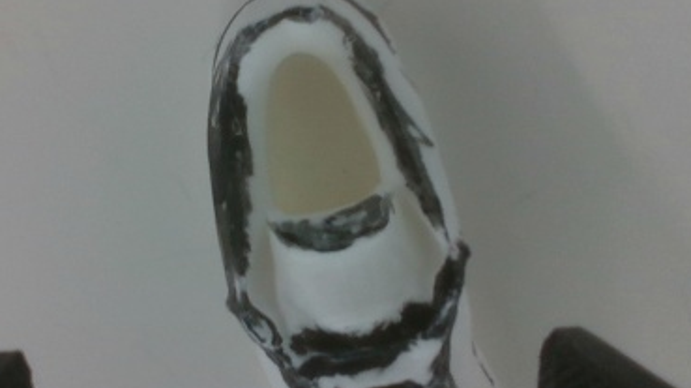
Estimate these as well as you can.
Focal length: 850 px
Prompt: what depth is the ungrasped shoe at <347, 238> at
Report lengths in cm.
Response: It's roughly 15 cm from the lens.

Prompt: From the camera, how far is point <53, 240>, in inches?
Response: I'd say 8 in.

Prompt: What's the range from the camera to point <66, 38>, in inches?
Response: It's about 8 in away.

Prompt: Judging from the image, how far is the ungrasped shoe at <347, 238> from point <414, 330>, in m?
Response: roughly 0.02 m

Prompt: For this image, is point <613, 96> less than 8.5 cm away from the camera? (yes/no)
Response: No

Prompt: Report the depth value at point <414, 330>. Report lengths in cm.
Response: About 16 cm.

